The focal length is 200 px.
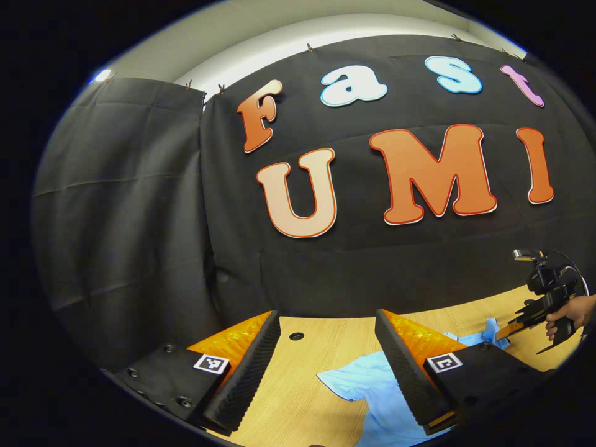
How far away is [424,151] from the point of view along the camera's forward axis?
465mm

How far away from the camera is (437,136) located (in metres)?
0.439

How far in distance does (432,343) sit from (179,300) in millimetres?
906

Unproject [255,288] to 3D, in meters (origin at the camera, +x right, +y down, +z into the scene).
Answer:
(-0.195, 0.321, 0.824)

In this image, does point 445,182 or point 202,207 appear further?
point 202,207

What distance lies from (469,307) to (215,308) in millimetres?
1070

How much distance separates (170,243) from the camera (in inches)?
28.49

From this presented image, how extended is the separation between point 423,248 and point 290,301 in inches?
21.73

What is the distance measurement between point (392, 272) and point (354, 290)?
0.490 feet

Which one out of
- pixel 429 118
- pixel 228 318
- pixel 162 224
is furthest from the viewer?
pixel 228 318

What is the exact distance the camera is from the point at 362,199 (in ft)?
1.881

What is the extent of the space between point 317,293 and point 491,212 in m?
0.701

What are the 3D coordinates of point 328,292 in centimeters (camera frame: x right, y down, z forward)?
(10.4, 28.4, 67.6)

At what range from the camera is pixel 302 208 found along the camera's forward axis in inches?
26.77

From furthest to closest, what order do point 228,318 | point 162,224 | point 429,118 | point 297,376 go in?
point 228,318 > point 162,224 > point 429,118 > point 297,376

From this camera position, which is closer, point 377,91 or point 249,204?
point 377,91

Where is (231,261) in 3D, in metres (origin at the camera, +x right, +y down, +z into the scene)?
(-0.304, 0.191, 0.845)

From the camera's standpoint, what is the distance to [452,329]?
379 mm

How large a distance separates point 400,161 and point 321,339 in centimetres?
68.0

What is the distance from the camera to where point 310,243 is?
667 mm

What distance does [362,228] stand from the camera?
58.7cm

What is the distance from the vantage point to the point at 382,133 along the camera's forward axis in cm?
51.0

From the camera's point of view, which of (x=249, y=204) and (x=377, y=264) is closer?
(x=377, y=264)
